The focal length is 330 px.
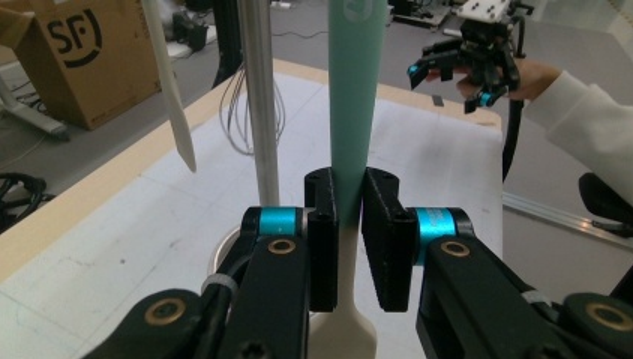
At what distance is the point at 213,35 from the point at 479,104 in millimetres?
2443

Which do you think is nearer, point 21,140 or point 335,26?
point 335,26

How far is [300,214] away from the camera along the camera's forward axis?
81mm

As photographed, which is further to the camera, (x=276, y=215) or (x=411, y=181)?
(x=411, y=181)

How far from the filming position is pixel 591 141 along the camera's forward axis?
0.444 m

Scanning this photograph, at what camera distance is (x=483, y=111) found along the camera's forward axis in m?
0.694

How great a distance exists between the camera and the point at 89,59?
1434 mm

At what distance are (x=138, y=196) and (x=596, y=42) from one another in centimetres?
388.7

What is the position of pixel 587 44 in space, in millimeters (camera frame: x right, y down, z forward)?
(2391, -1193, 2854)

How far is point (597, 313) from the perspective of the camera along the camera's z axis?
1.98 inches

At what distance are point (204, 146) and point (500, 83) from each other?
0.441m

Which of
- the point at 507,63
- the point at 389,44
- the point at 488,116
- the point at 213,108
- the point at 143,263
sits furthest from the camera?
the point at 389,44

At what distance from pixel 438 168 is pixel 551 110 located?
0.174m

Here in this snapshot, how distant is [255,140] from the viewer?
0.821 ft

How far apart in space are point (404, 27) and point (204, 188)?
2.925 metres

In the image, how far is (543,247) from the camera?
1.217 metres

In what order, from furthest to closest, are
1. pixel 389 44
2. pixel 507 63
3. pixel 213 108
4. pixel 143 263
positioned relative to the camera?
pixel 389 44, pixel 213 108, pixel 507 63, pixel 143 263

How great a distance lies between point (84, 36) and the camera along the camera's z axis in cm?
138.6

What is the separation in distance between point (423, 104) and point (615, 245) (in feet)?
3.717

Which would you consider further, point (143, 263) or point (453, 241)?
point (143, 263)

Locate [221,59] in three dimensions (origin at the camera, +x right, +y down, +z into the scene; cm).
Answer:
(-43.5, -54.8, 147.6)

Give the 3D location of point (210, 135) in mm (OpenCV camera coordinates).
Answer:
(-180, -74, 552)

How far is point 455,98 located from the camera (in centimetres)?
191.1
